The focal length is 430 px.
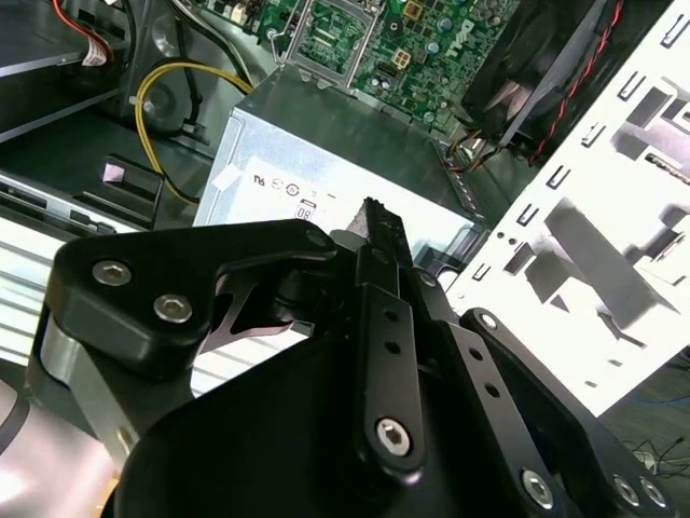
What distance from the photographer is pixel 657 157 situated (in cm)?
32.9

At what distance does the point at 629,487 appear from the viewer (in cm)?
7.7

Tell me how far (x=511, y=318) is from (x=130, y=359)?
44.6 cm

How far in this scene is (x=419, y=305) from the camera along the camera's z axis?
115 millimetres

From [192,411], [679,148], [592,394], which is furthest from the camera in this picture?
[592,394]

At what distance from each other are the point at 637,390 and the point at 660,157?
1765 mm

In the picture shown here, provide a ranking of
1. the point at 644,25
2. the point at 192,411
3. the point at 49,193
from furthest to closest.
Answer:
the point at 49,193 > the point at 644,25 > the point at 192,411

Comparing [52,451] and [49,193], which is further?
[52,451]

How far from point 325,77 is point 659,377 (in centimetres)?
193.8

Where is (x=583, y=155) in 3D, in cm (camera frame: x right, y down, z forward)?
(10.6, -4.4, 18.7)

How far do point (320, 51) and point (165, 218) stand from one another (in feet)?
0.54

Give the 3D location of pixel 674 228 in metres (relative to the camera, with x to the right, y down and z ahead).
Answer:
(0.293, -0.024, 0.374)

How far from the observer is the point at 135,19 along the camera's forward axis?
30.9 centimetres

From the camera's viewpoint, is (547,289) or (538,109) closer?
(538,109)

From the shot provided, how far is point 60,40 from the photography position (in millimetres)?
261

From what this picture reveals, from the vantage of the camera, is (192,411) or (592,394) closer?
(192,411)

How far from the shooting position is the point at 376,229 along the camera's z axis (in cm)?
14.6

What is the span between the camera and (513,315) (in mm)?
457

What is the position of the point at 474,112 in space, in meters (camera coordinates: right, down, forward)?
(0.078, -0.085, 0.254)

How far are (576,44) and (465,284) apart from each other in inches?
4.72

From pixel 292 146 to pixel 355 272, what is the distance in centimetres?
11.1

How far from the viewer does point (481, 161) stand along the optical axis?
264 mm

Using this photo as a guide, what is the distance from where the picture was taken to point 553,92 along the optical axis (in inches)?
7.37
